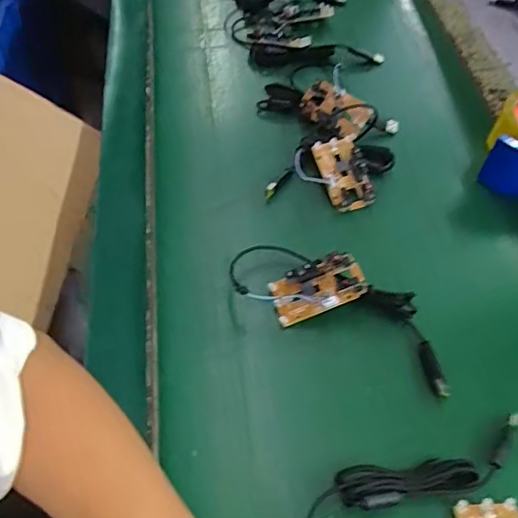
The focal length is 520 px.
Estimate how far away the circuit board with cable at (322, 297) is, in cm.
45.3
